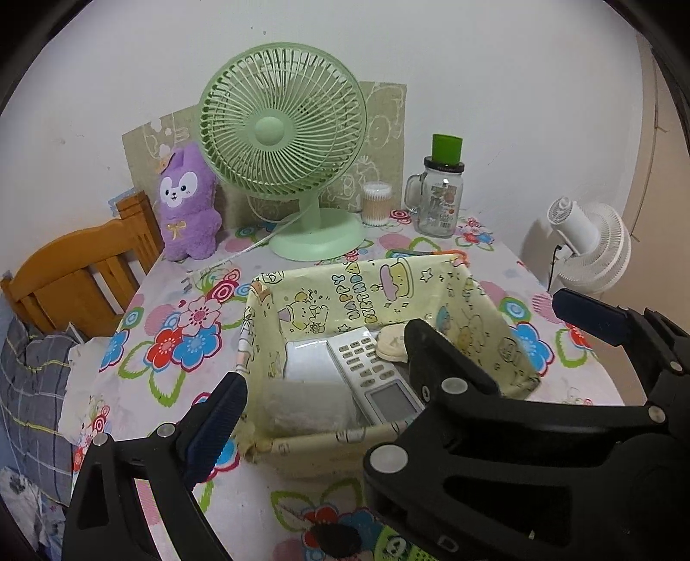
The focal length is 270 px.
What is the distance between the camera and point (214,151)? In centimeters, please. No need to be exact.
27cm from the camera.
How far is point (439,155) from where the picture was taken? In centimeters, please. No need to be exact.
Its depth is about 37cm.
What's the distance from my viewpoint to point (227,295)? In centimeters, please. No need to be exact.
I'd say 36cm.
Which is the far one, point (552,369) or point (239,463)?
point (552,369)
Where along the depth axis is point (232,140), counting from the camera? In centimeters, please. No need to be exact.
Estimated at 25cm.
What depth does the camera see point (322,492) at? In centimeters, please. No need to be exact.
18cm or so.
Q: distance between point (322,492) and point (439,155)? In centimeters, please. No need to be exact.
Around 48cm, point to point.
